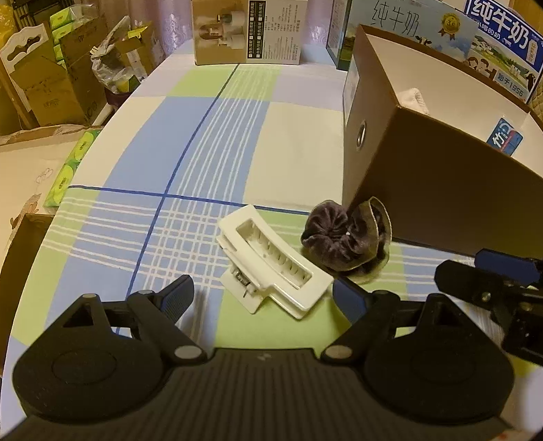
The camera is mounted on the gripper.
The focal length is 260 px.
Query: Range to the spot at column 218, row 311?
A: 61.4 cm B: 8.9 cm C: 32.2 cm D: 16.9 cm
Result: D
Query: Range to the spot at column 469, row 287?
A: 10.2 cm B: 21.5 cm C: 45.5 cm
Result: A
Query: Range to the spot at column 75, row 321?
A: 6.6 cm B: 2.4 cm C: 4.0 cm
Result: A
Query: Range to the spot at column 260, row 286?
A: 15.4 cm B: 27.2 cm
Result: A
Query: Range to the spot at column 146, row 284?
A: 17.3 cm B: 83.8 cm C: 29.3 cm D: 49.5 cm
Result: A
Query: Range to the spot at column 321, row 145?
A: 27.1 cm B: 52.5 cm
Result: A
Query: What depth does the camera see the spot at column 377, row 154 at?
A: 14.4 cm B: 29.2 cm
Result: A
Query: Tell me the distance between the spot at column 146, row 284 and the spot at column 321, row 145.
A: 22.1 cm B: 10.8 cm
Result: A
